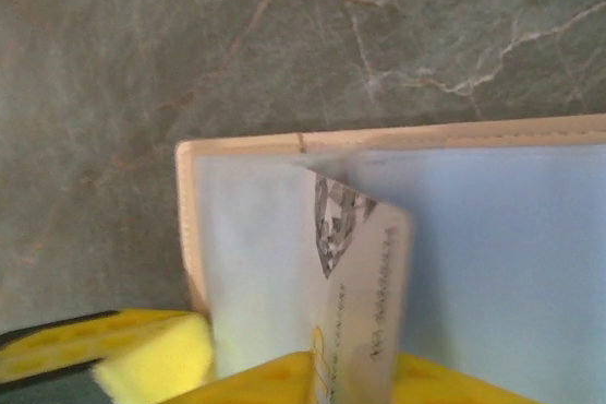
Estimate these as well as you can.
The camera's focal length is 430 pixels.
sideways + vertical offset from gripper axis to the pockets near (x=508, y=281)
3.3 cm to the right, 2.1 cm up
